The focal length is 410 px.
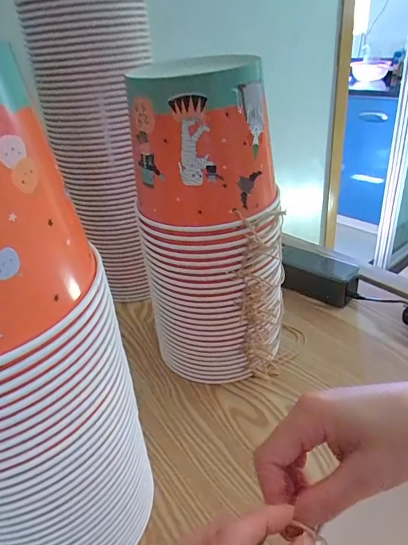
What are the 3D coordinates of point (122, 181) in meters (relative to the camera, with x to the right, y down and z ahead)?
(-0.112, -0.126, 0.565)

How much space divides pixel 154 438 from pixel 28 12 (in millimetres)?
550

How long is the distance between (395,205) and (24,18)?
2033 millimetres

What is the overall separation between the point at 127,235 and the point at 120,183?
77mm

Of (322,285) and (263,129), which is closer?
(263,129)

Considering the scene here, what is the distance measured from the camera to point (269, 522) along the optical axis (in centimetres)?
21.2

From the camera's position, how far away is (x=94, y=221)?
597 millimetres

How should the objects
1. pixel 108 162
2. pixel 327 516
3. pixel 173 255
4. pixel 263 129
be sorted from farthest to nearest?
pixel 108 162, pixel 173 255, pixel 263 129, pixel 327 516

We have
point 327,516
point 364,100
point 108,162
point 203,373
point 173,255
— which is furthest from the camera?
point 364,100

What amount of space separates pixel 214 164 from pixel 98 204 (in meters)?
0.276

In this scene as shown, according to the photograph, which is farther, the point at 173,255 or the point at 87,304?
the point at 173,255

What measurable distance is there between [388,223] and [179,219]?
2122 millimetres

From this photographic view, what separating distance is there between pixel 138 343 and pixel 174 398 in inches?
4.51

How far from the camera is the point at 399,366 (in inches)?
20.00

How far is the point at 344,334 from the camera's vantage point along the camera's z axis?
0.567 metres

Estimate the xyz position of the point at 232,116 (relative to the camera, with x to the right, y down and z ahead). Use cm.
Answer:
(2.5, -13.5, 35.2)

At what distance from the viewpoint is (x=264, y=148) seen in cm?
39.0

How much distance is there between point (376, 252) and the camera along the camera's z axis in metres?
2.380

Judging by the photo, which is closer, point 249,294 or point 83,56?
point 249,294

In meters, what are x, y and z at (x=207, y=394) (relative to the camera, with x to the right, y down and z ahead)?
(0.005, 0.147, 0.492)

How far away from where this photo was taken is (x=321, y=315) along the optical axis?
1.968 feet

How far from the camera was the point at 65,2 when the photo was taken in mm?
511

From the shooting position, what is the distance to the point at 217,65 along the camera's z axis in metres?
0.412
